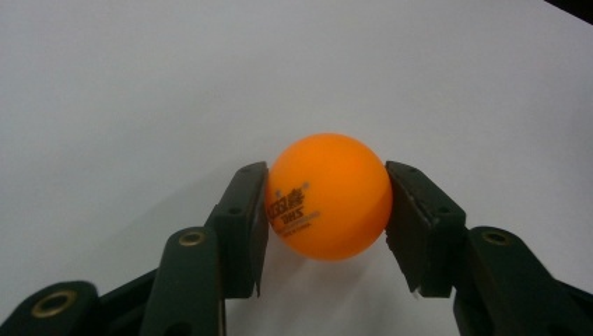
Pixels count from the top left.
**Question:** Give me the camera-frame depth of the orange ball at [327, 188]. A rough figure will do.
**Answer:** 7 centimeters

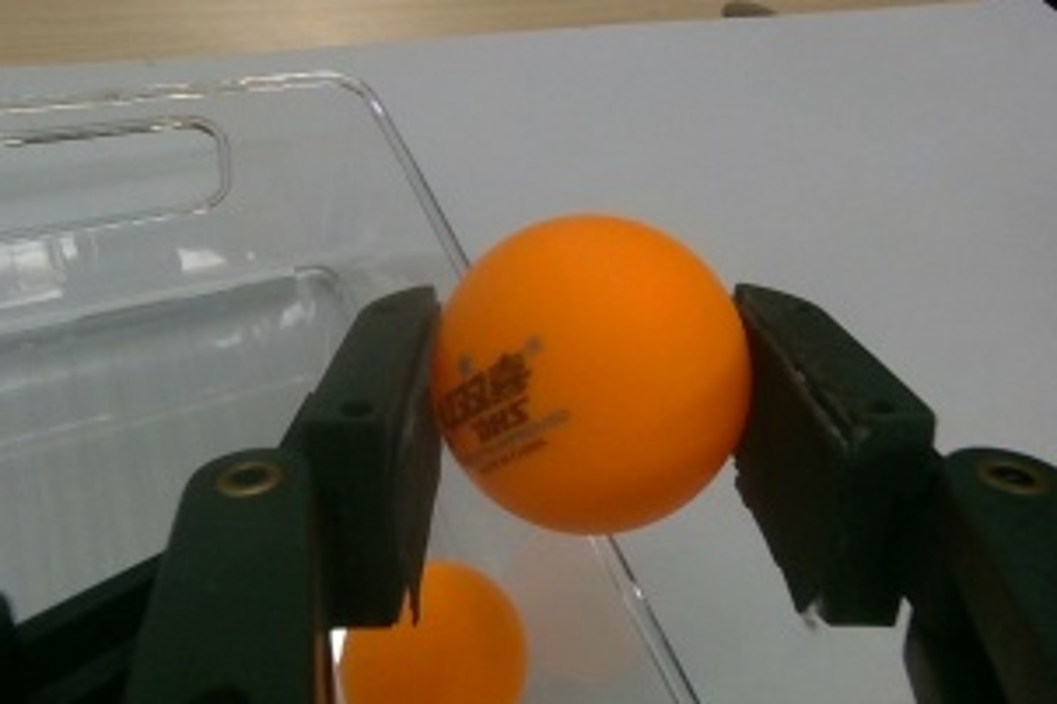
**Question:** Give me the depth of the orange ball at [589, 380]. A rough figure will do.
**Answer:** 7 centimeters

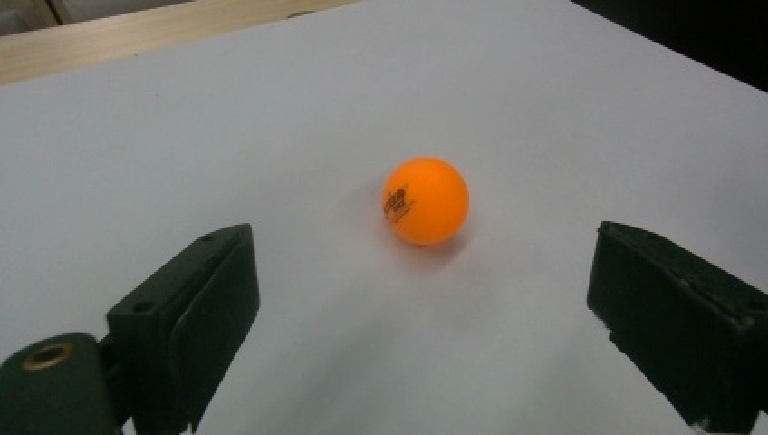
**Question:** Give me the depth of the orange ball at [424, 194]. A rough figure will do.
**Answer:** 16 centimeters

